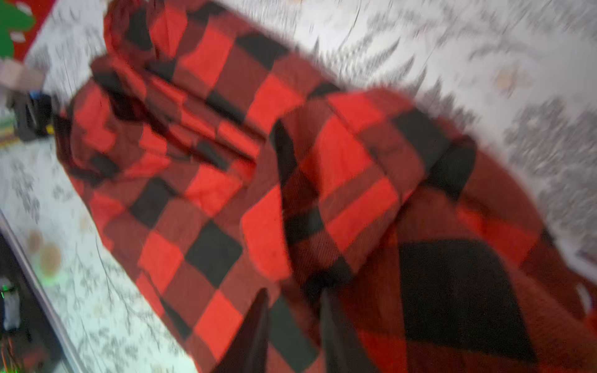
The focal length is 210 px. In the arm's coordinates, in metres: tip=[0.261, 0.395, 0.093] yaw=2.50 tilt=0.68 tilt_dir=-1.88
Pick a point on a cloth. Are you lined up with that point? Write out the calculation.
Cloth: at (200, 205)
Where the gripper would land if lowered straight down: (317, 265)
Offset right in the image ≈ -0.087 m
Offset up in the image ≈ 0.045 m
Image right, in the arm's axes = (cos(yaw), sin(yaw)) = (cos(2.50), sin(2.50)) = (-0.801, 0.598)
Image up, in the arm's axes = (-sin(yaw), cos(yaw)) = (-0.598, -0.801)
Move = offset right * image right + offset up * image up = -0.087 * (-0.801, 0.598) + 0.045 * (-0.598, -0.801) = (0.043, -0.088) m
Goal = tip + move = (0.261, 0.395) + (0.043, -0.088) = (0.304, 0.307) m
Distance to move = sqrt(0.043^2 + (-0.088)^2) = 0.098 m
Lined up (within 0.02 m)? 0.098 >= 0.02, so no
